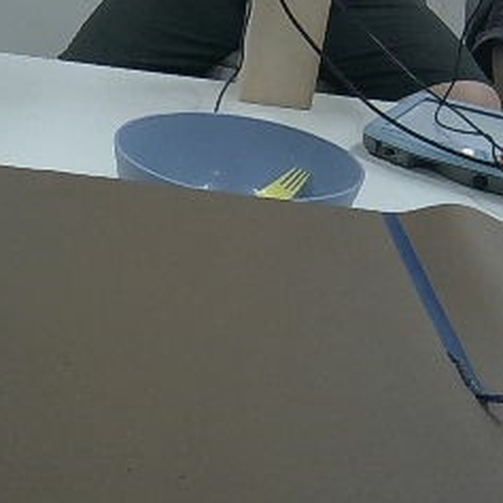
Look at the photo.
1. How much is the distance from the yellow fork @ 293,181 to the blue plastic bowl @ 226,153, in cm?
6.4 centimeters
